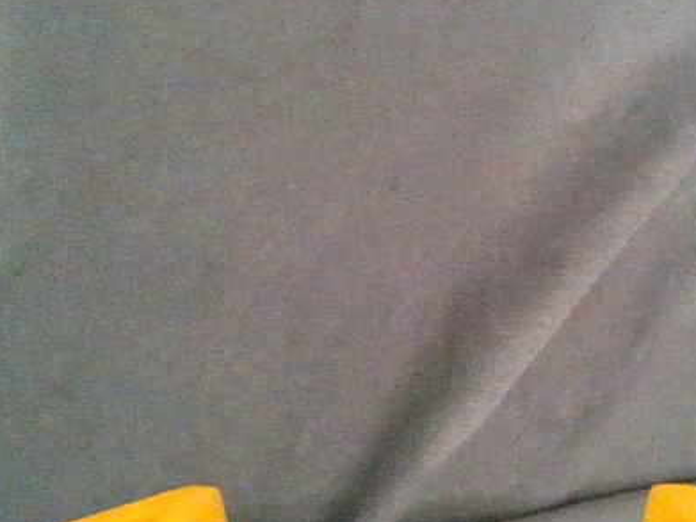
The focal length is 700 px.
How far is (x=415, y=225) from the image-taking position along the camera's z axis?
7.23 inches

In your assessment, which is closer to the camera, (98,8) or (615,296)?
(98,8)

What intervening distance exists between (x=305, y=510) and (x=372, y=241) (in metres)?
0.073

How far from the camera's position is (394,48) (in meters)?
0.177

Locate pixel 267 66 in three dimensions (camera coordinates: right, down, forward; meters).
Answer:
(-0.019, -0.047, 0.171)

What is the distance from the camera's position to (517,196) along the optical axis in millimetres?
190

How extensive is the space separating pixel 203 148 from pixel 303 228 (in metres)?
0.030

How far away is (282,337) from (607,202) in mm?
100

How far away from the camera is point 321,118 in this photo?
17.5 cm

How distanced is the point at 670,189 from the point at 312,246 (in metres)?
0.109

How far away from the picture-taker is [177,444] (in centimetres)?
17.6

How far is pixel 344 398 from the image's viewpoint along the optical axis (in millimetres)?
185

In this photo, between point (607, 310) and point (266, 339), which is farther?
point (607, 310)

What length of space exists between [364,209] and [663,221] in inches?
3.66

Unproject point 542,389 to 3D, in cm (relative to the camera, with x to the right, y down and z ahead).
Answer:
(5.6, 3.7, 19.8)

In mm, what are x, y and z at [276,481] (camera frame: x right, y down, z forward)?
(-18, 57, 183)

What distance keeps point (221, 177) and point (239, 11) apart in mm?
39

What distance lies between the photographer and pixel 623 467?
0.684 feet

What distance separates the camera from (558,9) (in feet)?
0.613

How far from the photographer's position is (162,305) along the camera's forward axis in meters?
0.171

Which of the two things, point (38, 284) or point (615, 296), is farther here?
point (615, 296)
